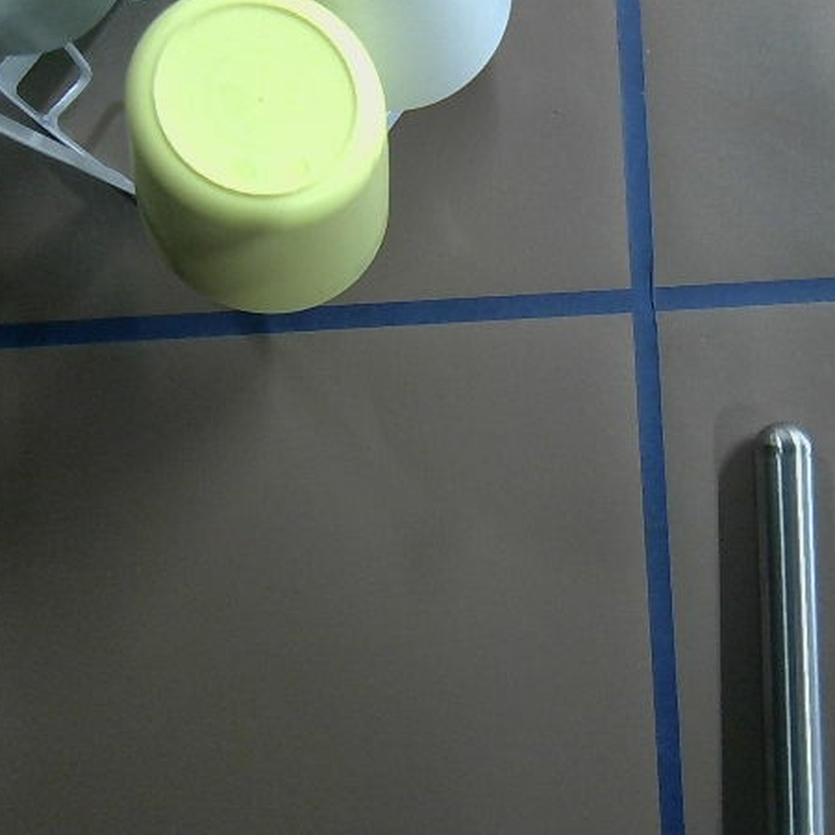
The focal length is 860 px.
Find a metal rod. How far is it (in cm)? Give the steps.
Pixel: (784, 450)
Edges: (766, 630), (816, 628)
Apparent size = √((816 − 766)² + (630 − 628)²) = 50 px
Real size ≈ 2.0 cm
Distance = focal length × real size ÷ apparent size = 860 × 2.0 ÷ 50 = 34.4 cm
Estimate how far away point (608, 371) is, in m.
0.355
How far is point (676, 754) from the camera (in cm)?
35.8
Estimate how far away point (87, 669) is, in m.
0.350
